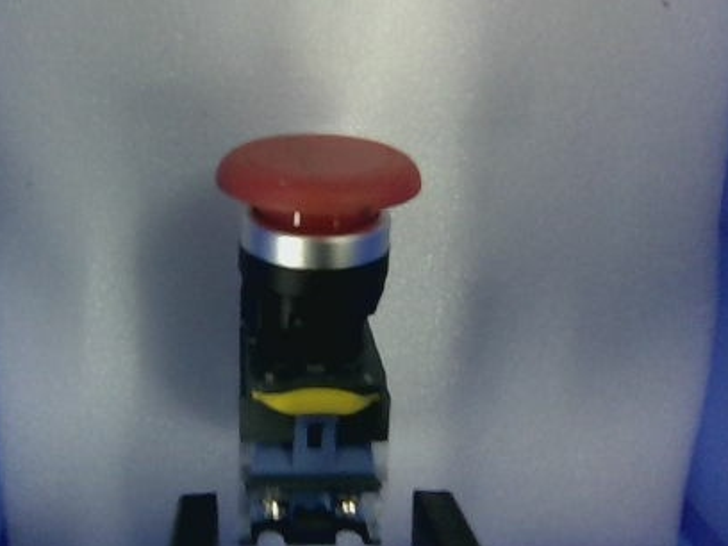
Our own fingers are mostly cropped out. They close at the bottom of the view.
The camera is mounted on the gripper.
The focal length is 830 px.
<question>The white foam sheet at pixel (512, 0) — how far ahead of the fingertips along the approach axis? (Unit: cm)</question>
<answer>2.6 centimetres</answer>
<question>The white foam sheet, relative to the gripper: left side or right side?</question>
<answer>Right</answer>
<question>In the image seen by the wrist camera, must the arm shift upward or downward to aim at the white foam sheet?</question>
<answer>Up</answer>
